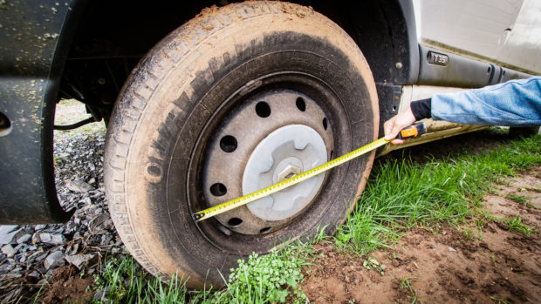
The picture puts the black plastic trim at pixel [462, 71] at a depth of 87.4 cm.
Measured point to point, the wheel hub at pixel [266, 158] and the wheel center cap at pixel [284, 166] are 5.2 cm apart.
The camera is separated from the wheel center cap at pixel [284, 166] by 63.8 cm.
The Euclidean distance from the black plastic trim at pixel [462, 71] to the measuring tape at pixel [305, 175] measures 63.3 cm.
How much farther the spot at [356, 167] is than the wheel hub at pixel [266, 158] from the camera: 15.2 cm.
